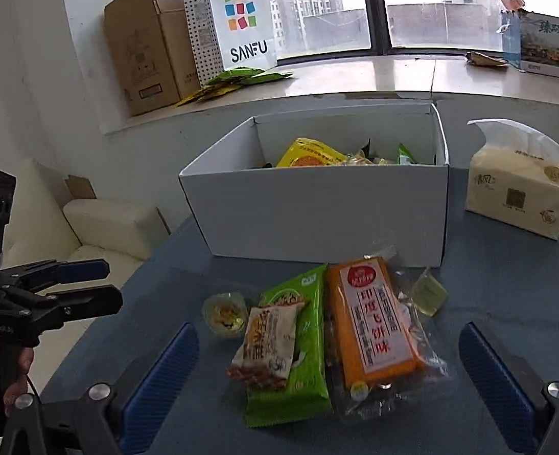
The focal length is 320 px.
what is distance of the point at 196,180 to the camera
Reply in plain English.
The camera is 34.1 cm from the point at 196,180.
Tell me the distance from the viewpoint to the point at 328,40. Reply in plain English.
Approximately 94.2 cm.
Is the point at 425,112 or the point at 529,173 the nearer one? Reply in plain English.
Should be the point at 529,173.
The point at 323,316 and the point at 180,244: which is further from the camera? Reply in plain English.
The point at 180,244 is the farther one.
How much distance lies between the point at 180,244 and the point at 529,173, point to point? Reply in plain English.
It comes to 47.7 cm.
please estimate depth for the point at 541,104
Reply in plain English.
The camera is 32.0 cm from the point at 541,104.
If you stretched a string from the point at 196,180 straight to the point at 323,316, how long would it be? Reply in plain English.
They're about 20.1 cm apart.
